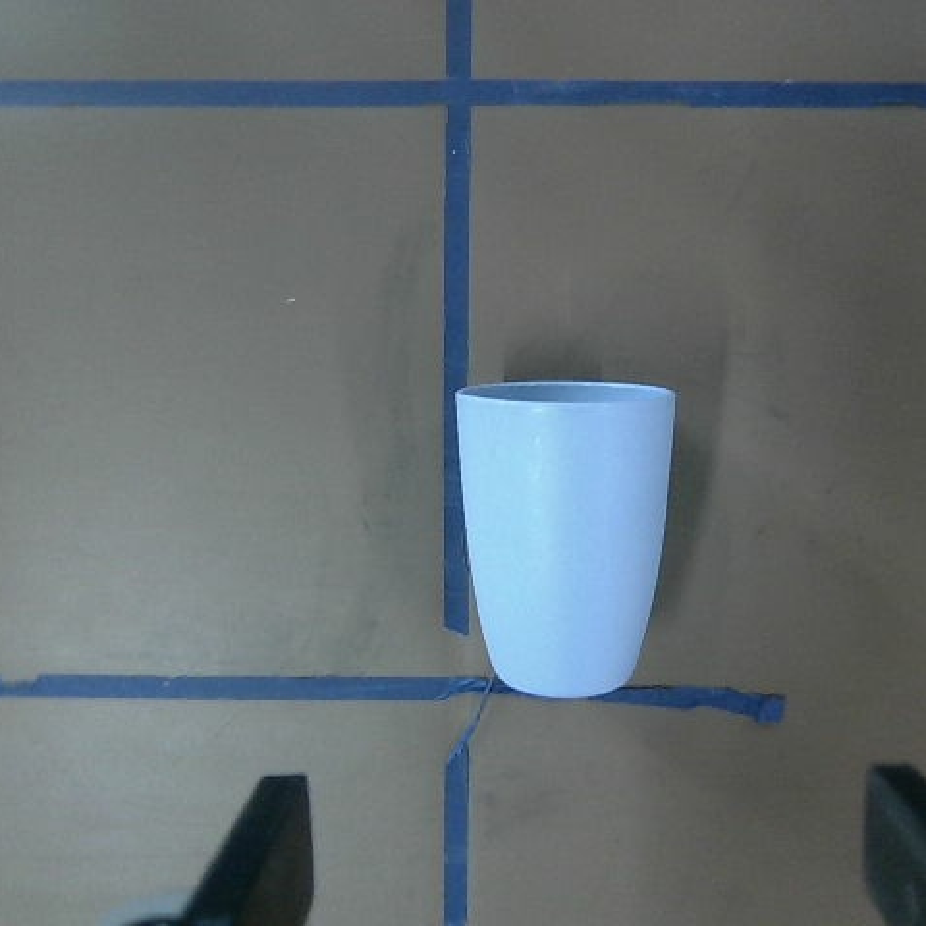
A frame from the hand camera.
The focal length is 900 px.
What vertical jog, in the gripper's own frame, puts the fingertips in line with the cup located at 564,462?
up by 0.045 metres
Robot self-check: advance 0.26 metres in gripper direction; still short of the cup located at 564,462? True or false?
false
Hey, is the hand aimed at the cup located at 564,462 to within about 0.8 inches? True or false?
false
